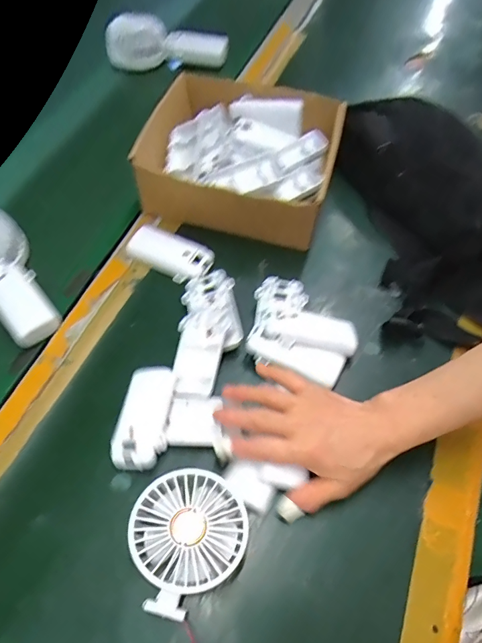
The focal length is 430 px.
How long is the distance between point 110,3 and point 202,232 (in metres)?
0.884

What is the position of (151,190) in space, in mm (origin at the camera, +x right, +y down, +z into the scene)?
(-100, -140, 514)

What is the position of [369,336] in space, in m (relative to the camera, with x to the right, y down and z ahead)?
(0.140, 0.021, 0.469)

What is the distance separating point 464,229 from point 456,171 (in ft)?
0.197

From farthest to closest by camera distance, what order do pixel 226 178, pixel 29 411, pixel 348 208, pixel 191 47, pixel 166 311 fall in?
pixel 191 47, pixel 348 208, pixel 226 178, pixel 166 311, pixel 29 411

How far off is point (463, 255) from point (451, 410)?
0.836 ft

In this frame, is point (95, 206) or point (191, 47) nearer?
point (95, 206)

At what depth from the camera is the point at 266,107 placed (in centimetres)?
60.2

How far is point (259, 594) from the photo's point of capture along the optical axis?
292mm

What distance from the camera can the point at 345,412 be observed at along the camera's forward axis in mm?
347

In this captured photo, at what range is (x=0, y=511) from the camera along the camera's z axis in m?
0.323

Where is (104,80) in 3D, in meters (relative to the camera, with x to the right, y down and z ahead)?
(-0.240, -0.407, 0.841)

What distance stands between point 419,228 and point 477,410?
27.6cm

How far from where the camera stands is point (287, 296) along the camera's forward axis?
47.7 centimetres

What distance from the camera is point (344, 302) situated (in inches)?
18.67

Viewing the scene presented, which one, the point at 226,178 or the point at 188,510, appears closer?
the point at 188,510

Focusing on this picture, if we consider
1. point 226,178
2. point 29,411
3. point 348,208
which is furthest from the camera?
point 348,208

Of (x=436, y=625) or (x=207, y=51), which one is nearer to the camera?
(x=436, y=625)

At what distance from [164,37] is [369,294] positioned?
0.583m

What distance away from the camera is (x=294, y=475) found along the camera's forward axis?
1.109 ft

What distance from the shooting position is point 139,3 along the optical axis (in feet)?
3.589

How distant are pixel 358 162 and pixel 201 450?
401 millimetres

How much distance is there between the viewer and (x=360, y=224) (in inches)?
22.70
